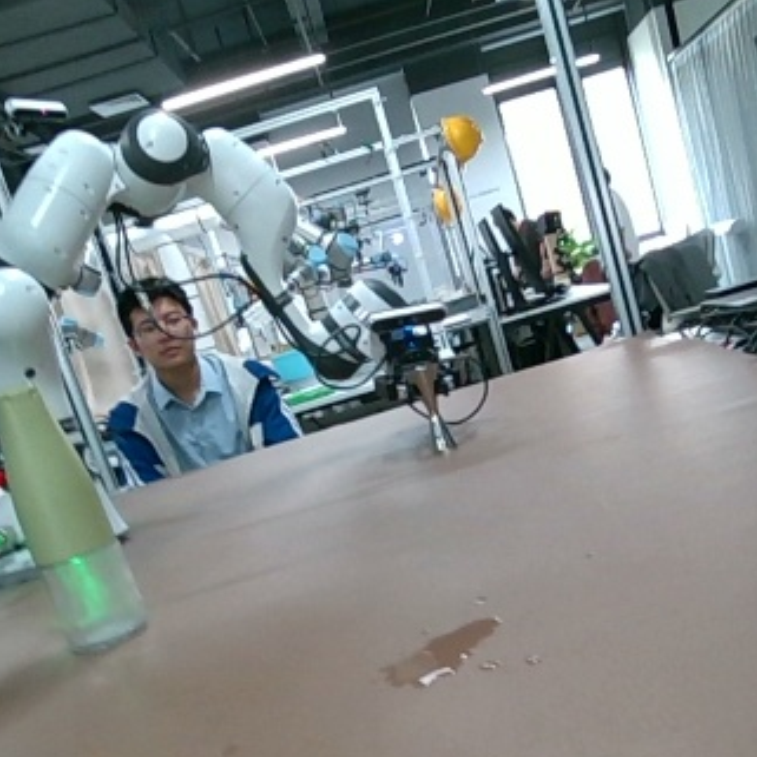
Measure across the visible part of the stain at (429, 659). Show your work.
Actual size: about 7.1 cm
Edges: (384, 679), (489, 635)
Apparent size = sqrt((489 - 384)^2 + (679 - 635)^2) = 114 px
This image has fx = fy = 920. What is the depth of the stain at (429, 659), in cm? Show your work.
Depth = focal length * actual size / apparent size = 920 * 7.1 / 114 = 57.3 cm
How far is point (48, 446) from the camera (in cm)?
76.3
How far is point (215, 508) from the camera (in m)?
1.375
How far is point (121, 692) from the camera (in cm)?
67.6
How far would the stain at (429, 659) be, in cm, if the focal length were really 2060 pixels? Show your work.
Depth = focal length * actual size / apparent size = 2060 * 7.1 / 114 = 128.3 cm
